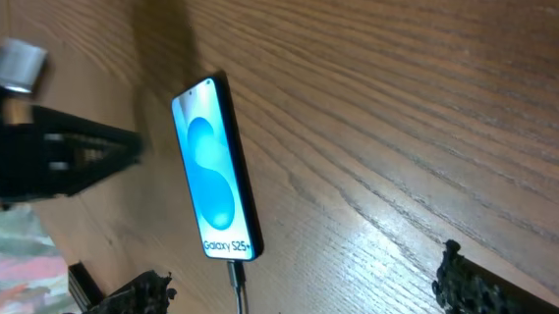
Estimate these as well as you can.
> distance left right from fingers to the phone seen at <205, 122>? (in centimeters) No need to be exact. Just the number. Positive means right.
-7
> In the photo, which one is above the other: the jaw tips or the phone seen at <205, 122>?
the phone seen at <205, 122>
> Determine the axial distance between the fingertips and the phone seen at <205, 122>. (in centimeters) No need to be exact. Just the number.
19
